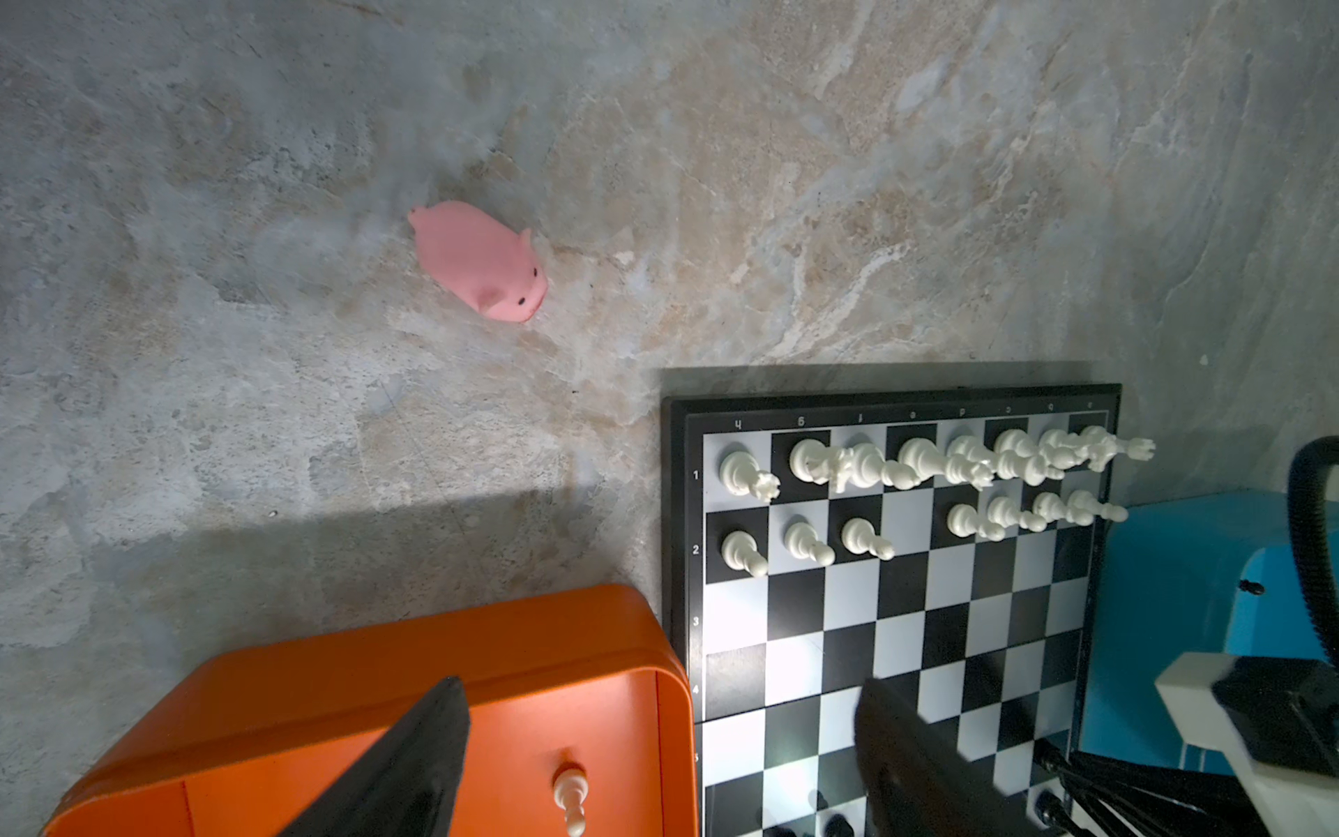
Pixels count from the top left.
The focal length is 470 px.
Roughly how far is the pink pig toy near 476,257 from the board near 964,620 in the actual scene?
29.7 centimeters.

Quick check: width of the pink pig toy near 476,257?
2.8 centimeters.

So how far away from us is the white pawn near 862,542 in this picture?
22.3 centimeters.

